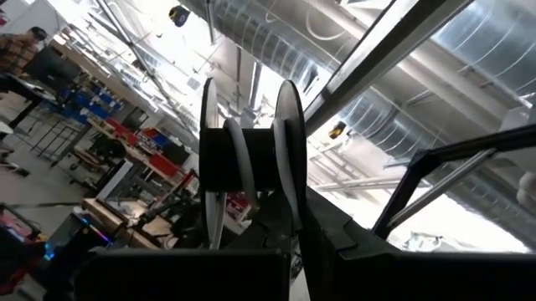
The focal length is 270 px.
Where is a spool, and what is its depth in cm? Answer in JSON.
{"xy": [224, 165], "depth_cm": 11.1}
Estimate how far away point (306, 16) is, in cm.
224.0
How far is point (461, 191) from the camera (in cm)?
239.3
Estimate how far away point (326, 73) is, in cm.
240.3
